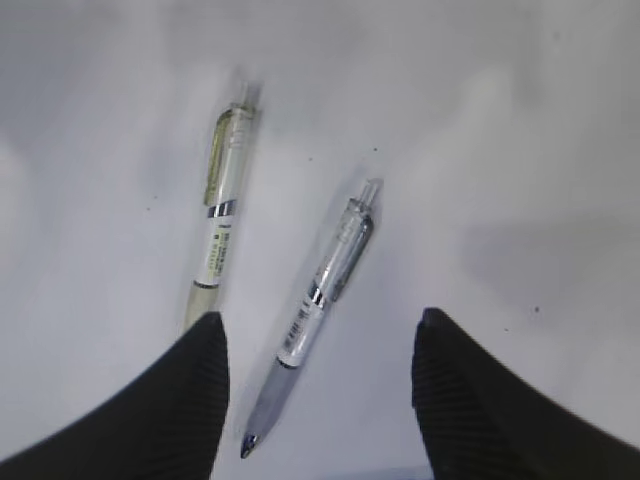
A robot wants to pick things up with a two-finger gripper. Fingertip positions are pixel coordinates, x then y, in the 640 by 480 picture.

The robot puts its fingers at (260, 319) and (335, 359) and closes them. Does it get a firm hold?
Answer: Yes

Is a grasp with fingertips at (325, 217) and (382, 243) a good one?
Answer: No

